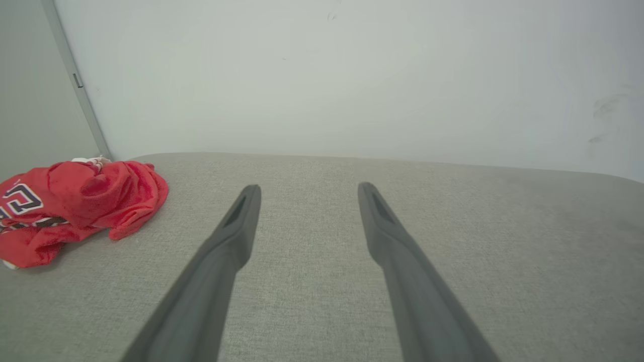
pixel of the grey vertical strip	column 75, row 80
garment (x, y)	column 75, row 206
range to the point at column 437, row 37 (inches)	21.5
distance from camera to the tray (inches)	no tray visible
